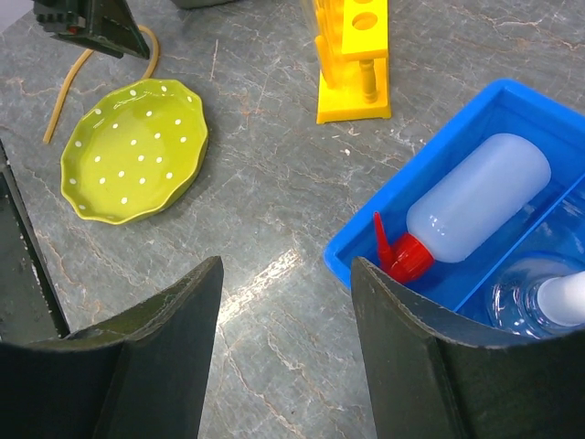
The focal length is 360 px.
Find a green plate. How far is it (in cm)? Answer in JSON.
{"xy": [134, 151], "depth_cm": 43.3}
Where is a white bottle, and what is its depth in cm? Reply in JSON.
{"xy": [452, 219], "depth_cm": 27.0}
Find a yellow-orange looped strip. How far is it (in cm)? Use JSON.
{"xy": [66, 84], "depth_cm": 52.1}
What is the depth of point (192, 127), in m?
0.423
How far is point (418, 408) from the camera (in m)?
0.074
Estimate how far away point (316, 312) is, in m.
0.326
